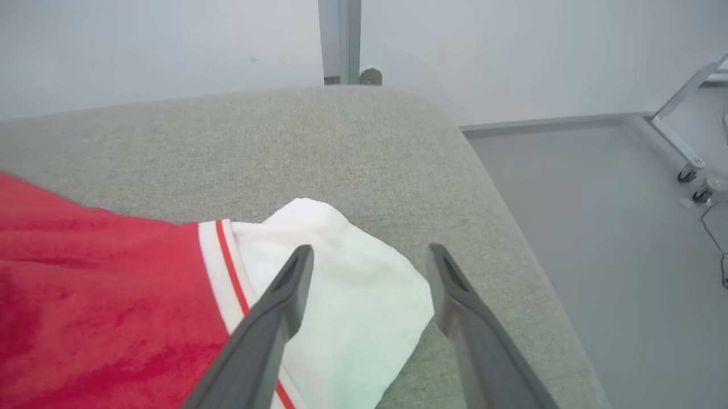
The image puts the garment @ (352, 296) at a depth of 16.3 cm.
Depth-wise, of the point at (187, 290) and the point at (606, 157), the nearer is the point at (187, 290).
The distance from the point at (638, 220) to the point at (187, 290) is 96.0 cm.
The point at (64, 247) sits 15.5 cm from the camera.
The distance between the camera and the point at (57, 385) comes out to 11.7 cm.
